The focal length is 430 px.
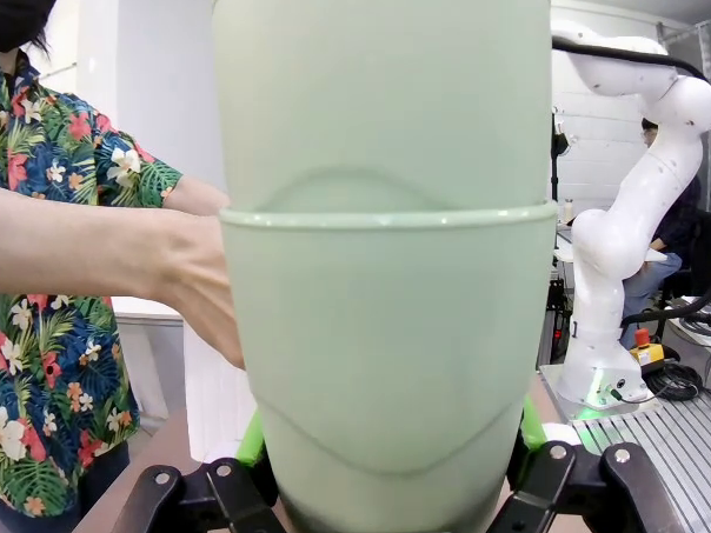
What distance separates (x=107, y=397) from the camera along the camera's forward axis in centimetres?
59.9

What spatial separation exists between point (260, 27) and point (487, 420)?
87 millimetres

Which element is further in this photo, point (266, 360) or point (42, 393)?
point (42, 393)

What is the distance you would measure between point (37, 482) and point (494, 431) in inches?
24.58

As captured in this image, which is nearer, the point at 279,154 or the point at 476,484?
the point at 279,154

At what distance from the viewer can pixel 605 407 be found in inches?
30.17

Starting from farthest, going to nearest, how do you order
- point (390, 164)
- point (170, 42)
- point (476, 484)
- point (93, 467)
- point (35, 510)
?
point (170, 42) → point (93, 467) → point (35, 510) → point (476, 484) → point (390, 164)

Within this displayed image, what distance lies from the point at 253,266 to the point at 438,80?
45 millimetres

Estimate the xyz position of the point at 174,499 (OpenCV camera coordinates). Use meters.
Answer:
(-0.042, 0.054, 0.083)

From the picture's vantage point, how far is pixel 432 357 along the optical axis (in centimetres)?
7.3

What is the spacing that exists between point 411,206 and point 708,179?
13.977ft

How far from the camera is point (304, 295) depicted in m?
0.07

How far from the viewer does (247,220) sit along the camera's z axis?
0.07 meters

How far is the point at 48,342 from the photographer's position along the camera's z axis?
494 mm

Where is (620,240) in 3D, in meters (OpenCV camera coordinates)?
(0.480, -0.048, 0.670)

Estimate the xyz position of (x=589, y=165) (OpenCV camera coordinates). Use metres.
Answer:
(2.057, -0.894, 3.310)

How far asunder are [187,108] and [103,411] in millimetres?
2271

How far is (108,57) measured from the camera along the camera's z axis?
166.5 cm

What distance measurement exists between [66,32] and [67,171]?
8.315 ft

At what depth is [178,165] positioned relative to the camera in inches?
90.22

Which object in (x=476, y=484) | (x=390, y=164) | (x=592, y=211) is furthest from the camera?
(x=592, y=211)

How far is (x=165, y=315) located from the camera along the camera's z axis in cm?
114.2
